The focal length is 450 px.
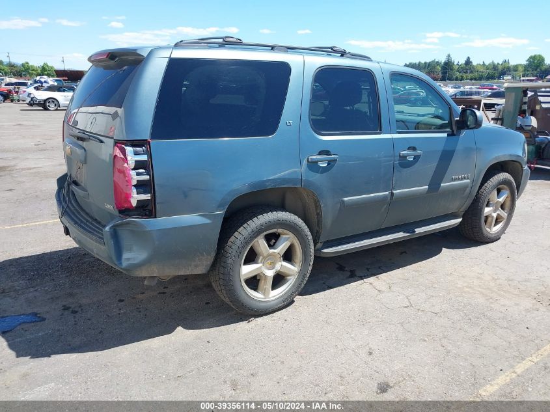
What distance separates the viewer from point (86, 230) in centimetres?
329

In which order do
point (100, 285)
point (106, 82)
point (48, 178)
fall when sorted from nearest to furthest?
point (106, 82) → point (100, 285) → point (48, 178)

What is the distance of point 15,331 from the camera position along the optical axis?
10.9 feet

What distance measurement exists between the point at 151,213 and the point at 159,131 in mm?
533

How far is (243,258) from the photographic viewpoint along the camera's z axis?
337 centimetres

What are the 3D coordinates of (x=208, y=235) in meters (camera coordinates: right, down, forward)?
(-0.46, 0.21, 3.16)

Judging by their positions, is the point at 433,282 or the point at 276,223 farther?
the point at 433,282

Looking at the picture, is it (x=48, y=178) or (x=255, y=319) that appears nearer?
(x=255, y=319)

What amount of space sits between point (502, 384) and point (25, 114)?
28165 mm

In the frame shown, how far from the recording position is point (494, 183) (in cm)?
510

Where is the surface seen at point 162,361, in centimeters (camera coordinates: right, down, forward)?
(-75, 103, 299)

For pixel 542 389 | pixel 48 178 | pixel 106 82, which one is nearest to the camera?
pixel 542 389

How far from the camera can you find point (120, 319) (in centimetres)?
350

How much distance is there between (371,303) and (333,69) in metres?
2.01

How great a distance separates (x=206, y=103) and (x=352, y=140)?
1.31 m

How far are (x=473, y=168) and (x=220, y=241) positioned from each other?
9.84 feet

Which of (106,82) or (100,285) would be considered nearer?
(106,82)

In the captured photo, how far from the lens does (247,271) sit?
343 cm

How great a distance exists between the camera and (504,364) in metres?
3.04

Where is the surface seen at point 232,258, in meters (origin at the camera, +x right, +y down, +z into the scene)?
(-0.31, 0.38, 3.28)

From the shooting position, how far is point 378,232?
14.2 feet

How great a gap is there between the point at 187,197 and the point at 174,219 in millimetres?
170

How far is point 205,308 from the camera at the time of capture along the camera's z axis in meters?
3.71
